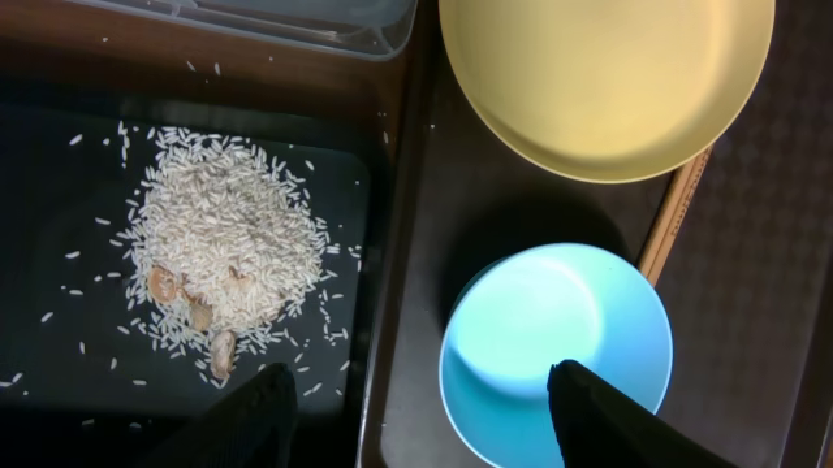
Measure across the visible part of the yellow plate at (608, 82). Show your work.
True size ≈ 16.0 cm
Opposite edges: (464, 91), (750, 91)
Apparent size = 750 − 464 = 286 px
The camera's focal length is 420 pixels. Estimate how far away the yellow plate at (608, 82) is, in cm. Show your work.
Distance from the camera = focal length × true size ÷ apparent size = 420 × 16.0 ÷ 286 = 23.5 cm
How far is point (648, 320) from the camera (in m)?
0.22
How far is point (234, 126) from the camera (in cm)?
22.0
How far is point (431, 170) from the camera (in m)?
0.23
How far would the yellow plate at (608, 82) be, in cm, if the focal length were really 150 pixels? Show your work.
Distance from the camera = focal length × true size ÷ apparent size = 150 × 16.0 ÷ 286 = 8.4 cm
